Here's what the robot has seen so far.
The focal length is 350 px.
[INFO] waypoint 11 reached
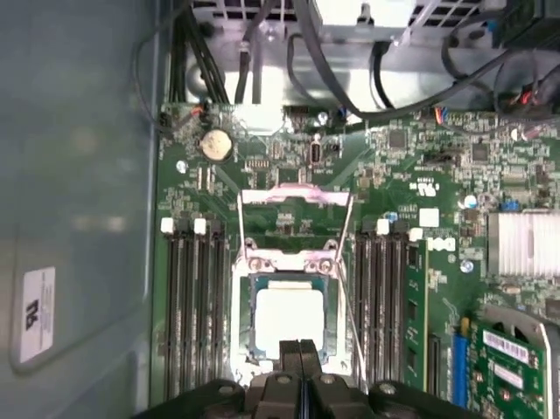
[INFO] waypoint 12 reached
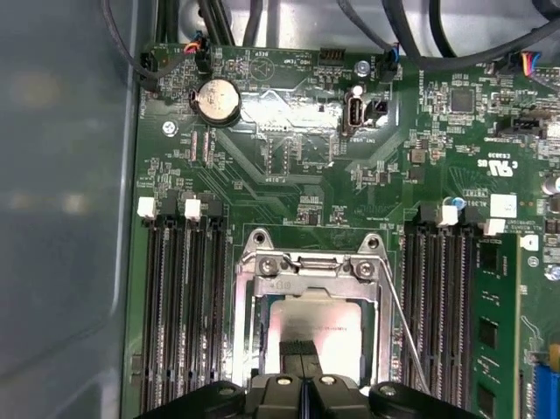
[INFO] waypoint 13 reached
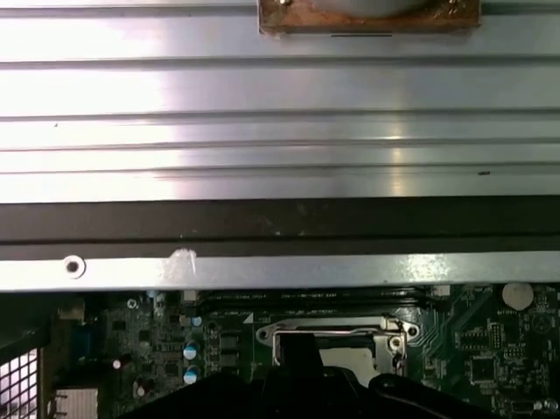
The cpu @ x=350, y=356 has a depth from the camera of 8.2 in.
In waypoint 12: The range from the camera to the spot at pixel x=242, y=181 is 6.7 in.
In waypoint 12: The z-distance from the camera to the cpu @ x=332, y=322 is 6.3 in.
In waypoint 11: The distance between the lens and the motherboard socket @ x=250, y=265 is 8.9 in.
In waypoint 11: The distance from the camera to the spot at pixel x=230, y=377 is 8.9 in.
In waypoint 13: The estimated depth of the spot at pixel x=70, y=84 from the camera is 9.7 in.
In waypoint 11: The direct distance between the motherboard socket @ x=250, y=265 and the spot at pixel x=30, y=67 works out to 6.0 in.
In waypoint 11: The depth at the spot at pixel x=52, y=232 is 5.0 in.
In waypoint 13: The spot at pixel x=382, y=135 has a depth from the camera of 9.9 in.
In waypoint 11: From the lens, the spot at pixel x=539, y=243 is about 9.0 in away.
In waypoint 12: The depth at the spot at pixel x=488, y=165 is 6.9 in.
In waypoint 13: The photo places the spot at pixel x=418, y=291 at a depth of 8.5 in.
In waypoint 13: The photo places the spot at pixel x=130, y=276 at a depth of 2.8 in.
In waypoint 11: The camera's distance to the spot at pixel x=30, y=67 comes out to 4.5 in.
